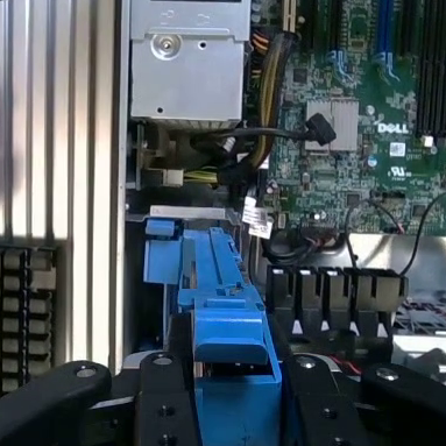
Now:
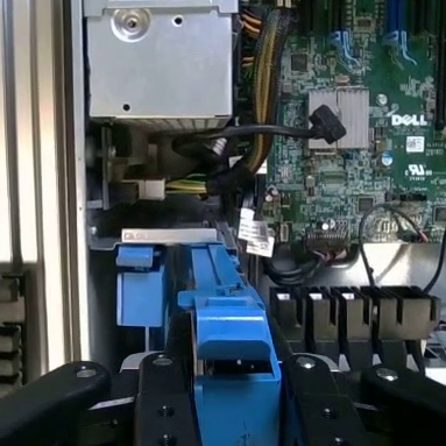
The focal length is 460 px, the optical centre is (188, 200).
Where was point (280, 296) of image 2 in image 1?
[275, 271]
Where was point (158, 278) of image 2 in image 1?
[177, 246]
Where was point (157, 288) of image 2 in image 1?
[176, 253]
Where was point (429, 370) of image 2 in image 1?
[396, 337]
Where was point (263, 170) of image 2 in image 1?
[265, 166]
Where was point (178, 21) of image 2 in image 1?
[203, 45]
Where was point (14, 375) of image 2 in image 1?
[45, 334]
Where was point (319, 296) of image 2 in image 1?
[308, 272]
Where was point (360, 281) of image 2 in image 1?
[344, 264]
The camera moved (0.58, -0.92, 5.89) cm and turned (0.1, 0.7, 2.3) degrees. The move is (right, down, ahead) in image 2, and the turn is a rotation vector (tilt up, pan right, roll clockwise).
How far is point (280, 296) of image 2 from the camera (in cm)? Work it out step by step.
Same point in image 1: (275, 271)
Lens distortion: small
With the camera's turn undone = (275, 271) rotated by (-0.1, -0.7, -2.3) degrees = (272, 268)
Disparity in y = 268 − 296 = -28 px
Pixels from centre = 268 − 200 = 68 px
Depth = (focal length × move down − pixels from centre × move ahead) / disparity = (460 × (-0.92) − 68 × 5.89) / (-28) = (-423.2 − 400.52) / (-28) = -823.72 / (-28) = 29.4 cm
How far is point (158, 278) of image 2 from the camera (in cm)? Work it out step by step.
Same point in image 1: (177, 246)
Lens distortion: small
With the camera's turn undone = (177, 246) rotated by (-0.1, -0.7, -2.3) degrees = (173, 247)
Disparity in y = 247 − 278 = -31 px
Pixels from centre = 247 − 200 = 47 px
Depth = (focal length × move down − pixels from centre × move ahead) / disparity = (460 × (-0.92) − 47 × 5.89) / (-31) = (-423.2 − 276.83) / (-31) = -700.03 / (-31) = 22.6 cm
